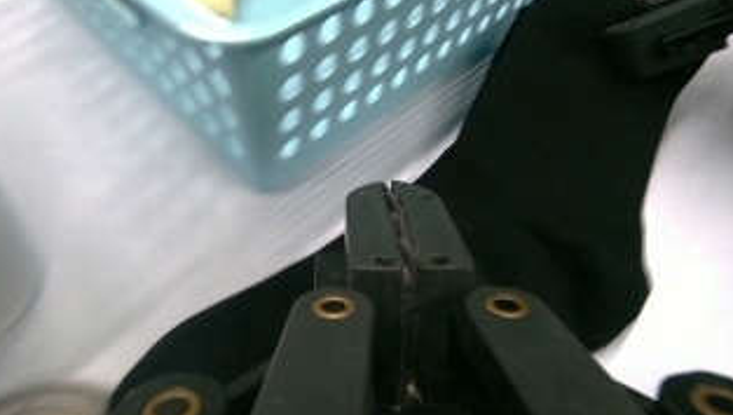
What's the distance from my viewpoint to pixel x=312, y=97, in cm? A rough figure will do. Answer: Around 17 centimeters.
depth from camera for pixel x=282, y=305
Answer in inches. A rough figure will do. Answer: Looks like 7 inches.
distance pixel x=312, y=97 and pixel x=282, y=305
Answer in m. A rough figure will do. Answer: That's roughly 0.07 meters.
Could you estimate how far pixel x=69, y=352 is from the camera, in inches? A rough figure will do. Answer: It's roughly 6 inches from the lens.
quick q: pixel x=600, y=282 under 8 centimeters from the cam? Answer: No
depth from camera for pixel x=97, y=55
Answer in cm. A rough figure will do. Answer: That's 24 centimeters.
